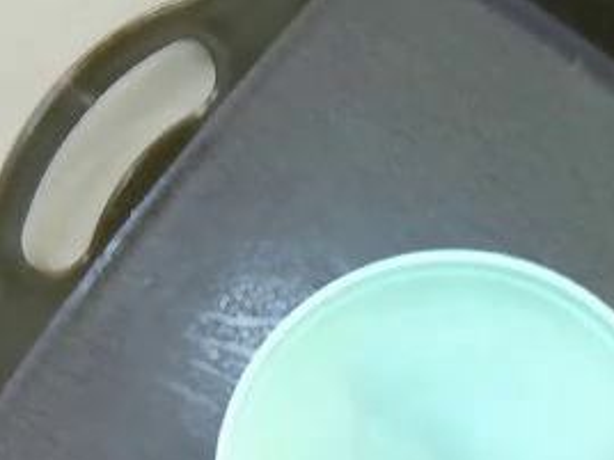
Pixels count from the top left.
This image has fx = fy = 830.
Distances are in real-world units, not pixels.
Measured point to point, pixel (225, 42) and pixel (404, 143) are 2.6 in apart.
Out of pixel (379, 332) and pixel (225, 42), closest to the camera is pixel (379, 332).
distance from pixel (214, 143) to pixel (28, 88) is roughly 2.8 in
A string stretched from pixel (514, 46) to pixel (379, 332) would measure 4.6 in.
Seen from the camera, pixel (514, 46) lies at a depth of 10.3 in.
Along the camera's viewing axis, pixel (28, 88) is 10.8 in out.
